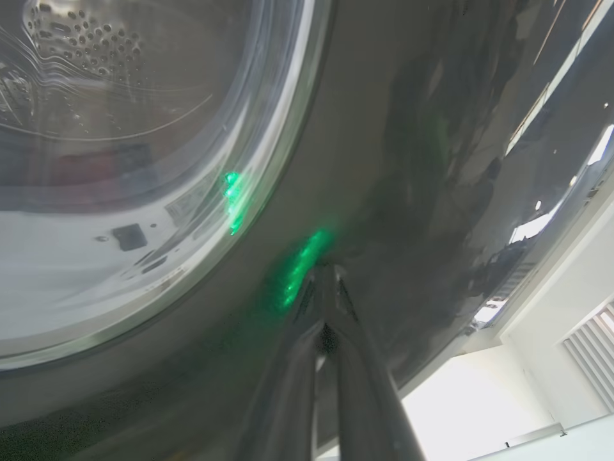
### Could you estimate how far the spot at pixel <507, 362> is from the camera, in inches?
about 75.2 in

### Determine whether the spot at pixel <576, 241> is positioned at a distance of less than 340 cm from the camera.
yep

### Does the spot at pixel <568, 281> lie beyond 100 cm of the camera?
yep

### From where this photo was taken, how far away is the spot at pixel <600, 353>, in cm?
about 155.5 cm

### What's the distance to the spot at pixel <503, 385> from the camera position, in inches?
about 71.3 in

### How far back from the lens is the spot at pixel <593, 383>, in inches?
about 61.9 in

